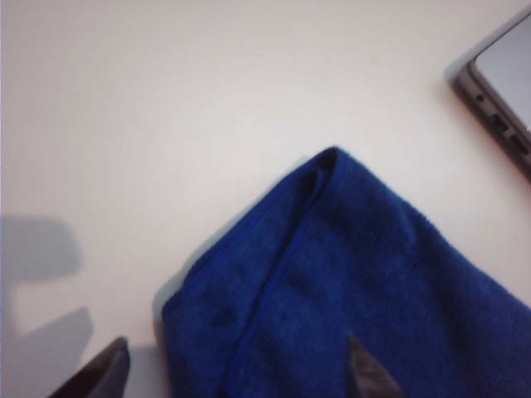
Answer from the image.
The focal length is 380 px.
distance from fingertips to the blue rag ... 96 mm.
